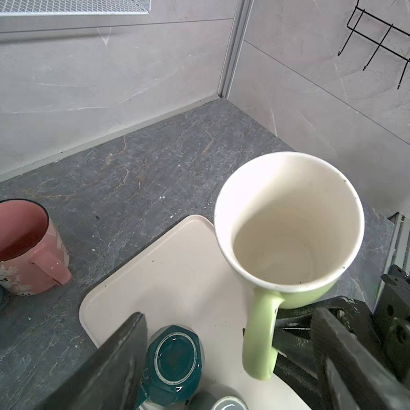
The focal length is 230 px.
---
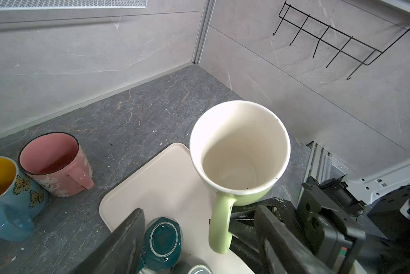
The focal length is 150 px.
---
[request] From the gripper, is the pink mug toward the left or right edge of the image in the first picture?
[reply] left
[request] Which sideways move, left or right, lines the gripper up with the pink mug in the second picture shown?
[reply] left
